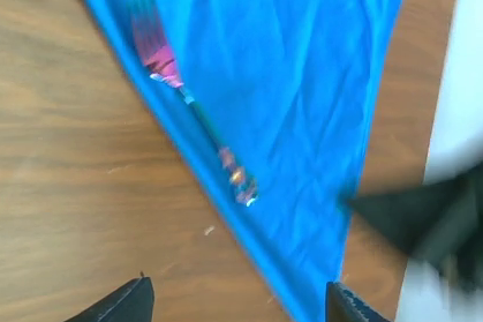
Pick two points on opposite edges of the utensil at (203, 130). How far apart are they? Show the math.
Real size ≈ 18.9 cm
Edges: (133, 1), (244, 204)
Size in pixels = √((244 - 133)² + (204 - 1)²) = 231 px
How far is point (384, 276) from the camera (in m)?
0.628
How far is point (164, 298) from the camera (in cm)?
38.2
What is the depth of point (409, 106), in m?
0.576
